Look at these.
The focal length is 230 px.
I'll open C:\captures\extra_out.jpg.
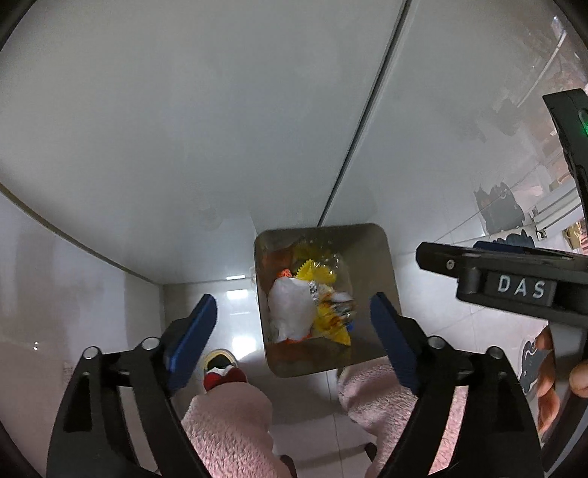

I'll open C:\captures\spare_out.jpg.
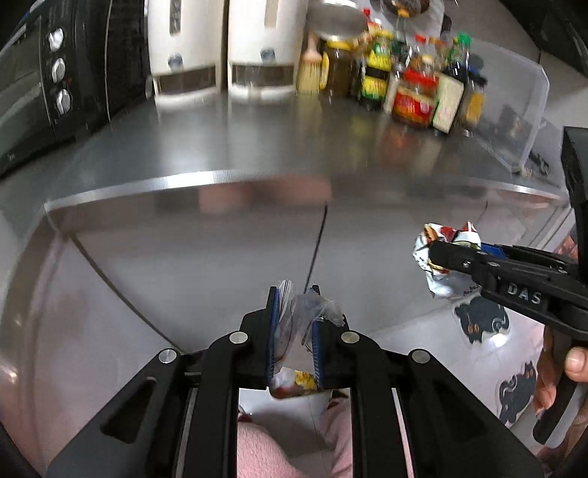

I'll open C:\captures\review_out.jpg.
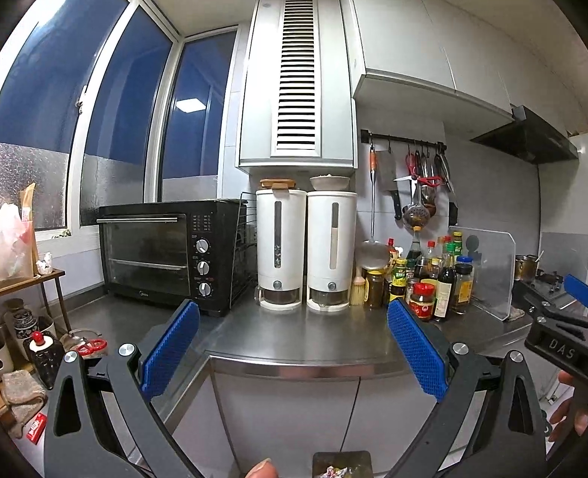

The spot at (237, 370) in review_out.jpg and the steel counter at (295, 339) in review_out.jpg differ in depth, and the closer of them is the spot at (237, 370) in review_out.jpg.
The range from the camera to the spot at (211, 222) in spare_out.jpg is 26.4 cm.
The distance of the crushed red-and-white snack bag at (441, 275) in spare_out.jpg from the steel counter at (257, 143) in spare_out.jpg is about 22.6 cm.
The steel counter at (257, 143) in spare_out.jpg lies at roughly 24.5 cm from the camera.
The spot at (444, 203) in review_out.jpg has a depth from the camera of 85.0 cm.
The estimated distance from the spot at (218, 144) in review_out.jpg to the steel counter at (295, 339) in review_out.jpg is 94.1 cm.
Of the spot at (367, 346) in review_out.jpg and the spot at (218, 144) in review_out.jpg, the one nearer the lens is the spot at (367, 346) in review_out.jpg.
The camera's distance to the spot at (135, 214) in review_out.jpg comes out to 62.7 cm.
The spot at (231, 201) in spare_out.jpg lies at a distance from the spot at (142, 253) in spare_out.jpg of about 17.9 cm.
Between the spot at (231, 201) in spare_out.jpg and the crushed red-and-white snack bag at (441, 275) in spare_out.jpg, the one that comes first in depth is the crushed red-and-white snack bag at (441, 275) in spare_out.jpg.
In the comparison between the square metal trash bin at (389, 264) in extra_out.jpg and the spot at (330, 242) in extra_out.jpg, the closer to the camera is the square metal trash bin at (389, 264) in extra_out.jpg.
